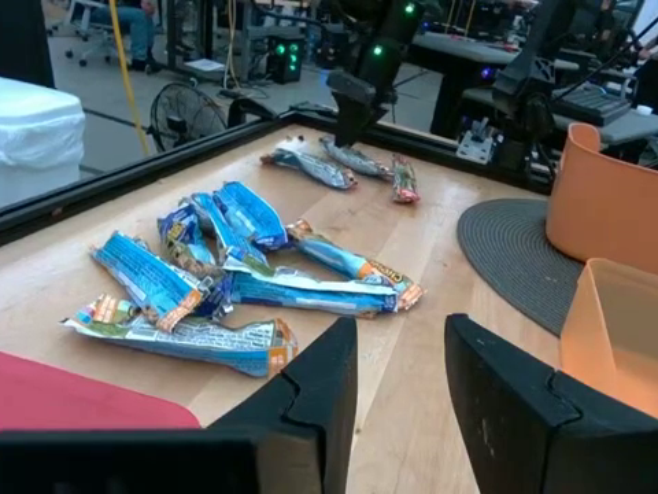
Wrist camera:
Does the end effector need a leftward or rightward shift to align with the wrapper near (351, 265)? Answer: left
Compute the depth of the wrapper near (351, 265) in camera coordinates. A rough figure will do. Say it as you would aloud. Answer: thirty-six centimetres
